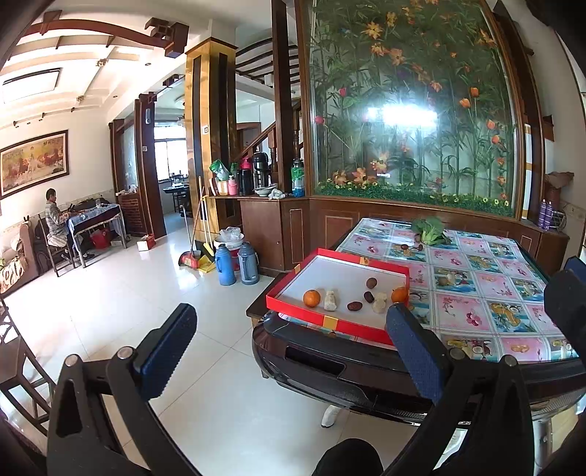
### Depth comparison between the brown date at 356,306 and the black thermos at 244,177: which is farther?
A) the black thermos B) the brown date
A

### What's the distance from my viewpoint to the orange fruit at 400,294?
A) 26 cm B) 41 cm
B

